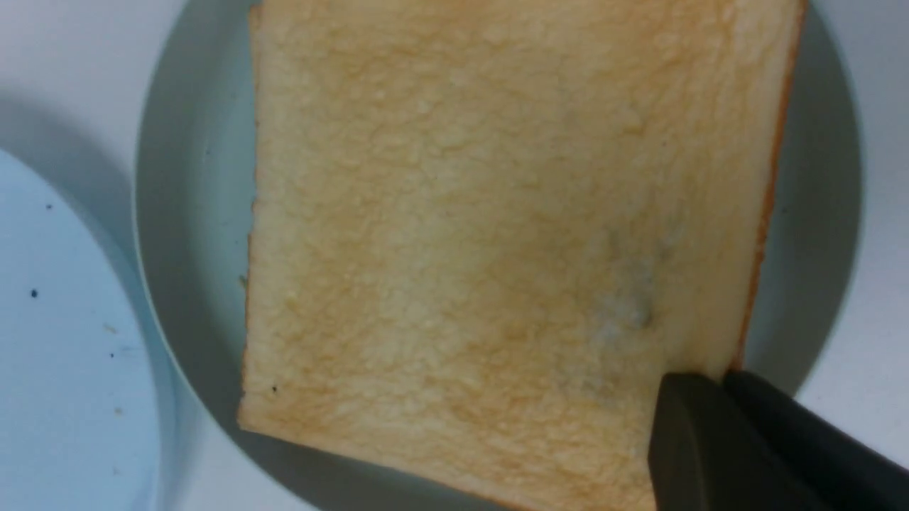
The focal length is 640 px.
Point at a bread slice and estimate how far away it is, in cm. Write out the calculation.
Position in the image: (515, 147)
Endpoints: (251, 239), (759, 259)
Apparent span = sqrt((759 - 251)^2 + (259 - 239)^2) = 508 px
Physical span: about 11.1 cm
Depth = focal length * physical span / apparent span = 640 * 11.1 / 508 = 14.0 cm
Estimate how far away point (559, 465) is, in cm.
13.4
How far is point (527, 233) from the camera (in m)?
0.134
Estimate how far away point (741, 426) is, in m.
0.097
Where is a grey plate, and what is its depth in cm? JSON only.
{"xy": [197, 146], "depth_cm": 19.0}
